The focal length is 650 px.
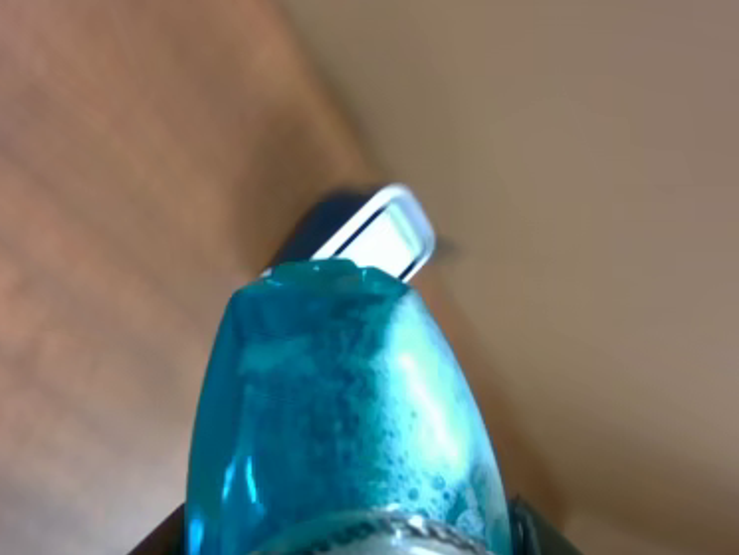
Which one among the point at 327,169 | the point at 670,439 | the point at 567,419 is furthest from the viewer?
the point at 567,419

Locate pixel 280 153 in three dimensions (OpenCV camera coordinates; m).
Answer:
(-0.076, -0.104, 0.548)

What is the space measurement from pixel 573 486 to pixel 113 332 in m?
0.83

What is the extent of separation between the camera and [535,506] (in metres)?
1.01

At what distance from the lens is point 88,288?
429 millimetres

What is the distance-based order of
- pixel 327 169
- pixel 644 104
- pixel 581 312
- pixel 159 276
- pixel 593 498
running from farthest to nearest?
pixel 593 498 > pixel 581 312 > pixel 327 169 > pixel 159 276 > pixel 644 104

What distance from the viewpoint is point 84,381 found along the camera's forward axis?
431mm

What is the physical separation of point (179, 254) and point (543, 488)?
779 millimetres

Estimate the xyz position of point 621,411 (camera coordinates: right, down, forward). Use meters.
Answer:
(0.300, 0.160, 0.763)

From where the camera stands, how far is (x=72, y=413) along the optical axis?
1.398 feet

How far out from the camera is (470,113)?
511 mm

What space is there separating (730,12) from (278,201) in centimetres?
34.5

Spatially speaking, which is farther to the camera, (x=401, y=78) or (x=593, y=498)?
(x=593, y=498)

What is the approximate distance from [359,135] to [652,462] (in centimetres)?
57.9

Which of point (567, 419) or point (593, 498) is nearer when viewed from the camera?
point (567, 419)

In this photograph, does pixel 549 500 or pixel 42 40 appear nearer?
pixel 42 40

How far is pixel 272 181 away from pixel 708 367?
1.464ft

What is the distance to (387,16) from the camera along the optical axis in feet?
1.56

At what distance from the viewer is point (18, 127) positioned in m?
0.39

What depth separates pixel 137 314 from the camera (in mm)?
459

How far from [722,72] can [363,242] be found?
0.27 metres

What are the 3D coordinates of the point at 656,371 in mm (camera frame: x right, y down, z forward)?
(297, 98, 664)

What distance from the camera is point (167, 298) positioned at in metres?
0.48
